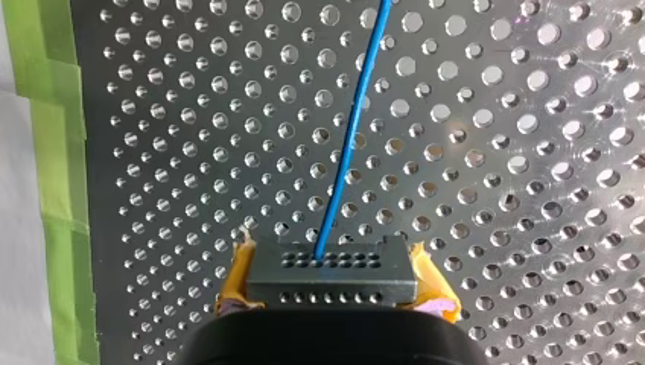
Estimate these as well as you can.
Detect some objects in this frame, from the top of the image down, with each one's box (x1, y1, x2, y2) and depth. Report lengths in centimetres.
1. perforated metal sheet: [75, 0, 645, 365]; 22.6 cm
2. green tape: [2, 0, 99, 365]; 27.3 cm

